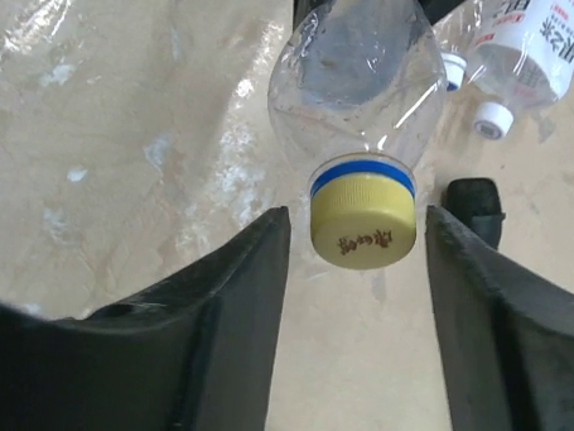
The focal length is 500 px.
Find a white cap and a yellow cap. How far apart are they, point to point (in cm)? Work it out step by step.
White cap: at (493, 119), depth ≈ 39.4 cm
Yellow cap: at (362, 214), depth ≈ 12.9 cm
Difference across the image ≈ 11.5 cm
Depth difference = 39.4 − 12.9 = 26.5 cm
Distance = √(difference across the image² + depth difference²) = √(11.5² + 26.5²) = 28.9 cm
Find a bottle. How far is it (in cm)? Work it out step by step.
Pixel: (356, 89)
Edges: (273, 124), (442, 66)
Apparent size = √((442 − 273)² + (124 − 66)²) = 179 px
Real size ≈ 5.9 cm
Distance = focal length × real size ÷ apparent size = 500 × 5.9 ÷ 179 = 16.5 cm
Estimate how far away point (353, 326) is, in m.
0.367
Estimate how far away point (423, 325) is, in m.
0.398
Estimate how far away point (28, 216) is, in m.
0.272
